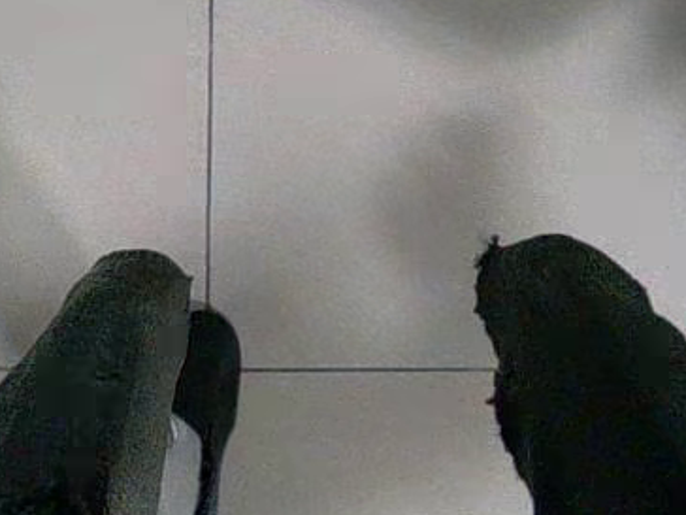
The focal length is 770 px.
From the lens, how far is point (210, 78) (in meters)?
0.642

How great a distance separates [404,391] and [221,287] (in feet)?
0.571

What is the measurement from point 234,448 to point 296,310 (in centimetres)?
12.4

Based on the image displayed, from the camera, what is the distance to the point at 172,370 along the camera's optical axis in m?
0.098

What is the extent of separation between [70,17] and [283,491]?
44.0 cm

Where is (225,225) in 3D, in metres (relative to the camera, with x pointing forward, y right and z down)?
(0.641, -0.100, -0.027)

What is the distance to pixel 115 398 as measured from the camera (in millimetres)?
71

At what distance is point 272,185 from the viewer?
2.117 feet

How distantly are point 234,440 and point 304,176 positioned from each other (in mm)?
227

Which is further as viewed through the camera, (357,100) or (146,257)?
(357,100)

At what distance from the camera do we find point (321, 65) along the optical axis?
652 mm

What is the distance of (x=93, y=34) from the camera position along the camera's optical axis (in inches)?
24.96

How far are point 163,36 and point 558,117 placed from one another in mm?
351

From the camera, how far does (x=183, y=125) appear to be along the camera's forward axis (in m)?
0.639

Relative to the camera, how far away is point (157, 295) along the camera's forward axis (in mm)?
89

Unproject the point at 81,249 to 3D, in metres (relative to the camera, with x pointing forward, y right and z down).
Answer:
(0.627, -0.220, -0.006)

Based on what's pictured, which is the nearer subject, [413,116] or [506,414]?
[506,414]

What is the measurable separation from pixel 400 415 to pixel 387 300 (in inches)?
3.73

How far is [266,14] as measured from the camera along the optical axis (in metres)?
0.648

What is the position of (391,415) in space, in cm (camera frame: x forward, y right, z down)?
(64.9, 3.8, 13.0)

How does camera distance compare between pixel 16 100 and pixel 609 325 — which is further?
pixel 16 100
